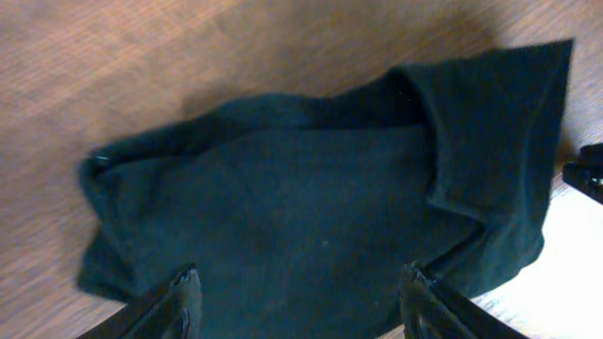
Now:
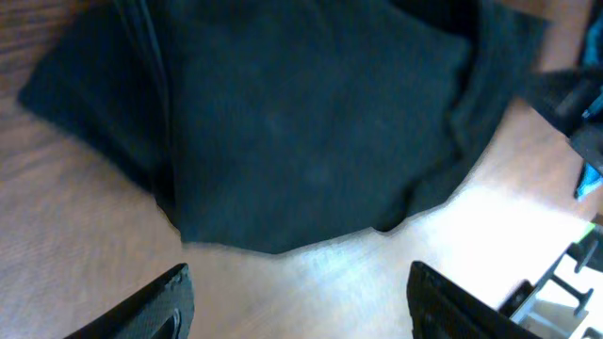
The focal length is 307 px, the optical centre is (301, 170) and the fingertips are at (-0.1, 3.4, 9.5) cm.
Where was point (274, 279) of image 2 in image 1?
out of view
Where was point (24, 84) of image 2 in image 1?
[75, 273]
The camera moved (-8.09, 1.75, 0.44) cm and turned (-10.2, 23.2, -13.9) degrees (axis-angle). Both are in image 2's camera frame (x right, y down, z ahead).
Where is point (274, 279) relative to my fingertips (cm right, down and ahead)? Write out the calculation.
Same point in image 1: out of view, so can't triangulate
Depth ~ 18.8 cm
Right of the camera = (x - centre x) * depth / focal length = (274 - 301) * 18.8 / 307 = -1.7 cm
Down from the camera = (y - centre y) * depth / focal length = (279 - 170) * 18.8 / 307 = 6.7 cm
From the fingertips = (right, down, depth) - fingertips = (-1.7, 6.7, 18.8) - (-0.1, 3.4, 9.5) = (-1.6, 3.3, 9.3) cm
Would closing now pinch that exact spot? no
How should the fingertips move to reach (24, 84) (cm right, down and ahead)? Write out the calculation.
Same point in image 1: (75, 273)
Lens distortion: small
With the camera's turn undone = (75, 273) rotated by (10.2, -23.2, 13.9) degrees = (-229, 149)
Shift in x = -229 - 24 = -253 px
Pixels from centre = -229 - 301 = -530 px
Depth = (focal length * move right - pixels from centre * move ahead) / shift = (307 * (-8.09) - (-530) * 0.44) / (-253) = (-2483.63 - (-233.2)) / (-253) = -2250.43 / (-253) = 8.9 cm
Right of the camera = (x - centre x) * depth / focal length = (24 - 301) * 8.9 / 307 = -8.0 cm
Down from the camera = (y - centre y) * depth / focal length = (84 - 170) * 8.9 / 307 = -2.5 cm
From the fingertips = (right, down, depth) - fingertips = (-8.0, -2.5, 8.9) - (-0.1, 3.4, 9.5) = (-7.9, -5.9, -0.6) cm
Would closing now pinch that exact spot? no
